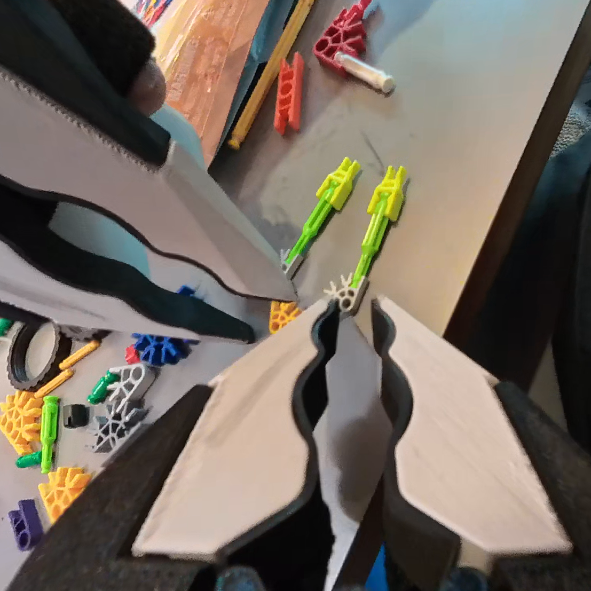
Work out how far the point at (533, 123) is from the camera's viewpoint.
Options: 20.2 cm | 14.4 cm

14.4 cm

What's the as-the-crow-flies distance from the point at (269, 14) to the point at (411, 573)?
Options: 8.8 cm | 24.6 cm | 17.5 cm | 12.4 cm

24.6 cm

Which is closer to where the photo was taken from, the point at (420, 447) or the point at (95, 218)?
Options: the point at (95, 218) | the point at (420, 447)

the point at (420, 447)

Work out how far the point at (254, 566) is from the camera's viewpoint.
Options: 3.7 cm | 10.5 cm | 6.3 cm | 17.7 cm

6.3 cm

